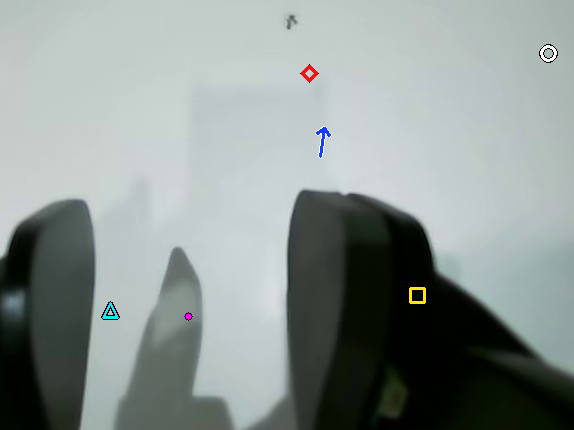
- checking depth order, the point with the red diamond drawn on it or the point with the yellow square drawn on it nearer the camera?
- the point with the yellow square drawn on it
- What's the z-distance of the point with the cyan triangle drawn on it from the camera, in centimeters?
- 18.2 centimetres
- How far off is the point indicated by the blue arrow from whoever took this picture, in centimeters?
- 17.6 centimetres
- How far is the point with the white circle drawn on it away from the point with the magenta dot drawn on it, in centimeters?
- 11.6 centimetres
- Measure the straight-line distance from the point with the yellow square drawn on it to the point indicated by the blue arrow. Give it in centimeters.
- 10.2 centimetres
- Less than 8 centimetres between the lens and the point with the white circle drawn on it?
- no
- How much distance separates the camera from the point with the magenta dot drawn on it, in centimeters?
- 17.8 centimetres
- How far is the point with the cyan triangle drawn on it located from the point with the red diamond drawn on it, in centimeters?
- 9.0 centimetres
